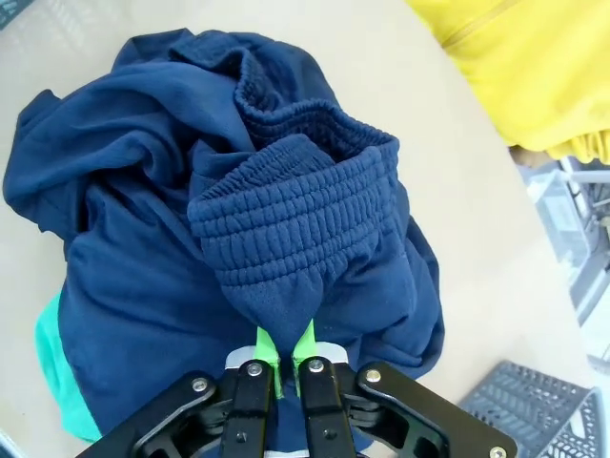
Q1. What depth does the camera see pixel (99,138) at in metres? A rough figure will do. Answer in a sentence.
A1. The estimated depth of pixel (99,138) from the camera is 0.14 m.

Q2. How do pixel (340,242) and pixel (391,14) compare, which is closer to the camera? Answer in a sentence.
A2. Between pixel (340,242) and pixel (391,14), the one more in the foreground is pixel (340,242).

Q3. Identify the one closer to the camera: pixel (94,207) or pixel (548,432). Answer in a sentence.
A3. Looking at pixel (94,207) and pixel (548,432), what sits nearer the lens is pixel (94,207).

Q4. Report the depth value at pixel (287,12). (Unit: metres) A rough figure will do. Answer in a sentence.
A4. The camera sees pixel (287,12) at a depth of 0.26 m.

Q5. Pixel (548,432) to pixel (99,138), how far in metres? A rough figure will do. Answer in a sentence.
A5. The estimated distance from pixel (99,138) to pixel (548,432) is 0.37 m.

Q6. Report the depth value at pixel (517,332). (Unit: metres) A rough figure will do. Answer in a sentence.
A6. Measured from the camera, pixel (517,332) is 0.33 m away.

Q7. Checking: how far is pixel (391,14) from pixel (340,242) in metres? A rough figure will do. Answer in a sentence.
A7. The vector from pixel (391,14) to pixel (340,242) has a length of 0.27 m.

